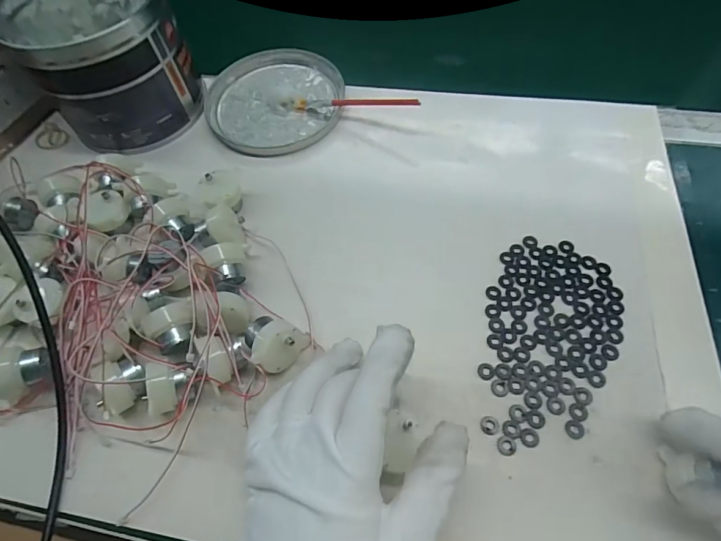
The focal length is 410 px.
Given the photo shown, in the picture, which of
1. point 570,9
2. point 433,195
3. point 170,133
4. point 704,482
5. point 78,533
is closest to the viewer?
point 704,482

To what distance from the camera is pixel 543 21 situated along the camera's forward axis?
0.873 metres

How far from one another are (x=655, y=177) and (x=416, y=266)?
8.11 inches

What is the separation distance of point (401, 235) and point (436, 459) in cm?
17.2

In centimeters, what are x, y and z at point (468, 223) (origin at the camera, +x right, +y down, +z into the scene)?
(8.4, -3.7, 31.8)

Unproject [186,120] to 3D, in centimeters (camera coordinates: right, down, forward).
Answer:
(-16.2, -13.9, 37.8)

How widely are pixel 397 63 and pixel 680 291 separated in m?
0.863

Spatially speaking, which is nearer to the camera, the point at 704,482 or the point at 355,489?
the point at 355,489

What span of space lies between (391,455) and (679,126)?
0.362 meters

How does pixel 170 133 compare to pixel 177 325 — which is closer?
pixel 177 325

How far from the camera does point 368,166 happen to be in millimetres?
352

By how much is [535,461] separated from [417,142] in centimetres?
25.9

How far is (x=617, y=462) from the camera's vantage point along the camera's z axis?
23.0cm

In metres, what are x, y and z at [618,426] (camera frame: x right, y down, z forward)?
(0.151, 0.092, 0.241)

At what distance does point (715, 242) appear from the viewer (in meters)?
0.297

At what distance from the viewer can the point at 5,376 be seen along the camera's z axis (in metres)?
0.249

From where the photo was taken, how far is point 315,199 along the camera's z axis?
0.335 metres

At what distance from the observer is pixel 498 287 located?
0.289 meters

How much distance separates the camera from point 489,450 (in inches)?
9.38

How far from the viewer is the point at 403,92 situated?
39.1 centimetres

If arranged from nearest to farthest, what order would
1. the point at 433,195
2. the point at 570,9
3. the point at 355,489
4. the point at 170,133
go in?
the point at 355,489
the point at 433,195
the point at 170,133
the point at 570,9

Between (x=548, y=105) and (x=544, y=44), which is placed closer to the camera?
(x=548, y=105)

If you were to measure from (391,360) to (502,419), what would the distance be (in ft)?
0.302
